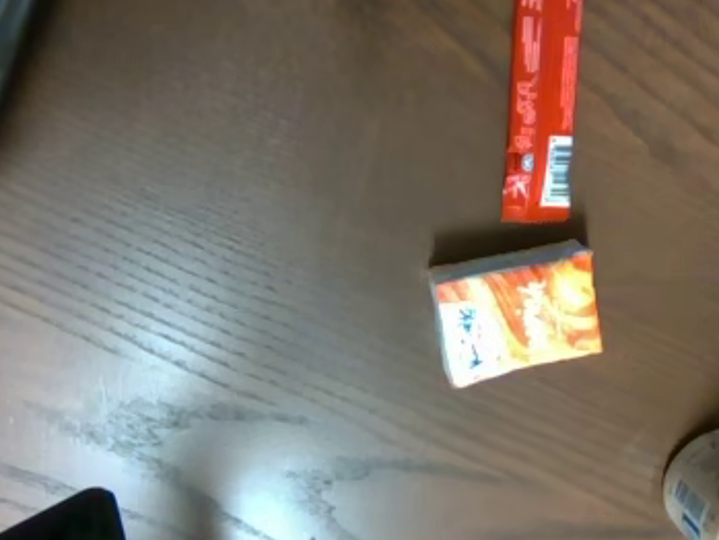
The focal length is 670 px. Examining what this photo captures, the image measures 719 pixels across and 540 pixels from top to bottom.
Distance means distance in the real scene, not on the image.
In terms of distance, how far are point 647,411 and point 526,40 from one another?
0.202 metres

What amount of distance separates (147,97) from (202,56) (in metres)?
0.029

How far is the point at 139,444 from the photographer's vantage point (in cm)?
32.8

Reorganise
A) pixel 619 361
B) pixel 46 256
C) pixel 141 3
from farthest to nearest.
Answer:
pixel 619 361 → pixel 46 256 → pixel 141 3

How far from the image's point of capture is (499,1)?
29.2cm

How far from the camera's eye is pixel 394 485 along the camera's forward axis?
343 mm

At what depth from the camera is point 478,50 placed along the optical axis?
0.971 ft

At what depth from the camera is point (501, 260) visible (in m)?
0.298

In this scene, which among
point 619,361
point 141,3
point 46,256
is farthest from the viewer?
point 619,361

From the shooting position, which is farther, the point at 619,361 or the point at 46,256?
the point at 619,361

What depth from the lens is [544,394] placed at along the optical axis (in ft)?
1.103

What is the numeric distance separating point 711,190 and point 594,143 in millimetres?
68

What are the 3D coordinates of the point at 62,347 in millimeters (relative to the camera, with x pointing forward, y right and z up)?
(315, -131, -35)

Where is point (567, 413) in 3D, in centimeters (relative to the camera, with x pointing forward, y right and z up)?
(33.9, 11.0, -7.5)

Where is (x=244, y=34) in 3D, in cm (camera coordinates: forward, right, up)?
(28.9, -4.7, 9.8)

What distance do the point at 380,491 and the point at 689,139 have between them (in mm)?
235

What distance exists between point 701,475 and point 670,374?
0.054 m

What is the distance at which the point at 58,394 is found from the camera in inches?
12.61

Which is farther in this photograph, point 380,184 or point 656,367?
point 656,367

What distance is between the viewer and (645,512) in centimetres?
35.7

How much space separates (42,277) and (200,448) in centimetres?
10.5

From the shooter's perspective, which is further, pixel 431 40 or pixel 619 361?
pixel 619 361

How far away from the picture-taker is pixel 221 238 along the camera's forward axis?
1.011ft
